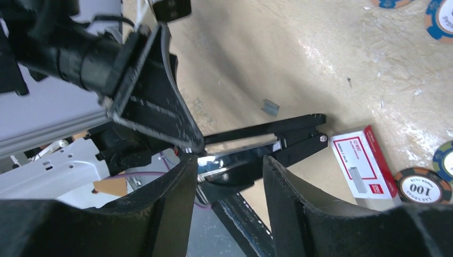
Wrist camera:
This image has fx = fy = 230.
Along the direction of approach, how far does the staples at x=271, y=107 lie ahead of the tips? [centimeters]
13.4 centimeters forward.
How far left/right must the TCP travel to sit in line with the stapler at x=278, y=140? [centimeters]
That's 4.6 centimeters to the right.
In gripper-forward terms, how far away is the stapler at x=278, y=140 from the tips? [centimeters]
I'd say 6.1 centimeters.
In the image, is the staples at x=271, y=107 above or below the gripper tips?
In the image, the staples at x=271, y=107 is above the gripper tips.
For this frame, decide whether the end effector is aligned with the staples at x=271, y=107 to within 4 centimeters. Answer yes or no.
no
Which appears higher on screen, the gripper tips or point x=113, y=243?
The gripper tips are higher in the image.
